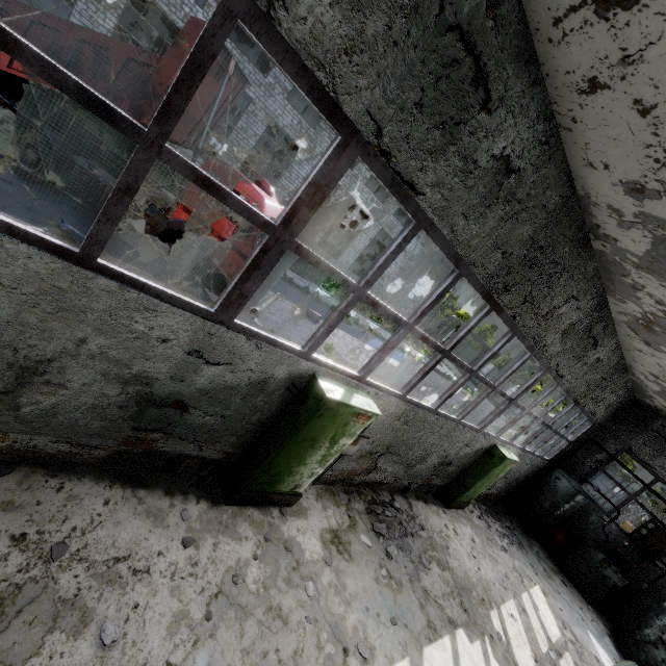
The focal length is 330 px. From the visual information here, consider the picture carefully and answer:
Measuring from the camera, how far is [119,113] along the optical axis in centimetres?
247

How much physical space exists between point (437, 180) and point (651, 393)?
12887 mm

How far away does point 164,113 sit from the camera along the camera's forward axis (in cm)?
257

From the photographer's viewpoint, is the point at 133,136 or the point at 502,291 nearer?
the point at 133,136

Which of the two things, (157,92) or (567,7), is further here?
(157,92)

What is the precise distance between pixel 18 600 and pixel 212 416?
2.37m

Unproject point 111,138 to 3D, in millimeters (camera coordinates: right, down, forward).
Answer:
(-11382, -9990, 17141)

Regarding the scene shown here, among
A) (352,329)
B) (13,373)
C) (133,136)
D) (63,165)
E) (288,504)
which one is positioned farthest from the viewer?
(352,329)

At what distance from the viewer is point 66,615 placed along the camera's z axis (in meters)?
3.13

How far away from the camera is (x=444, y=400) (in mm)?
7215

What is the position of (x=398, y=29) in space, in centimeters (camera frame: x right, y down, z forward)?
(55, -257, 282)

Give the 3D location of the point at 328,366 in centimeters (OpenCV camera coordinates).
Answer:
(-7, 51, 506)

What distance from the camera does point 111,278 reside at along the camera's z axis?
3.11 meters

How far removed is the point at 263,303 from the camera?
42.6 feet

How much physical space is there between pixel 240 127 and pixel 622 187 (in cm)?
2444

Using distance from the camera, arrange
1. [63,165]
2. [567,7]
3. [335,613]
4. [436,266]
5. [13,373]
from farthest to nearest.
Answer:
[436,266] → [63,165] → [335,613] → [13,373] → [567,7]

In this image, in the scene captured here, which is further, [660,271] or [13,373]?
[660,271]

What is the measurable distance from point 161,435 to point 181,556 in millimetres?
1516

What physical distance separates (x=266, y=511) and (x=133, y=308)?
4.10 metres

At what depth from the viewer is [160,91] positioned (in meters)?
7.77

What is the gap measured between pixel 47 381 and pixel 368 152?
13.2 feet

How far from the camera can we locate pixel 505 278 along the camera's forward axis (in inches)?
215

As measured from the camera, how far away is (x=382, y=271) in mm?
4371
